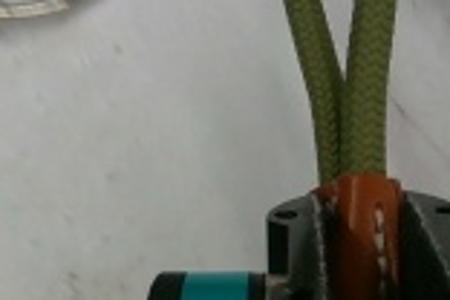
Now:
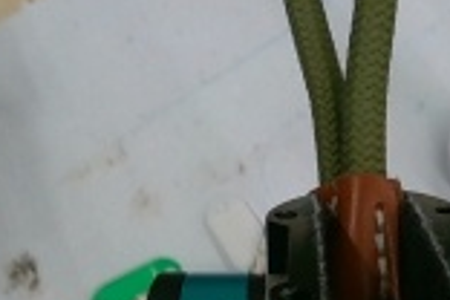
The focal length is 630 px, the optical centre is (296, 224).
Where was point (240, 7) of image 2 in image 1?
out of view
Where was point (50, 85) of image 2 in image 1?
out of view
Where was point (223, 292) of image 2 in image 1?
on the gripper
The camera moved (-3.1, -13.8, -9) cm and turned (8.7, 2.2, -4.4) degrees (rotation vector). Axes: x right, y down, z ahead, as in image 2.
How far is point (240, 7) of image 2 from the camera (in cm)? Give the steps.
In image 1: out of view, so can't triangulate
Estimated depth ~ 37.8 cm
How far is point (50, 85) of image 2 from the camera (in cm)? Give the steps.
In image 1: out of view, so can't triangulate
Estimated depth ~ 38.0 cm
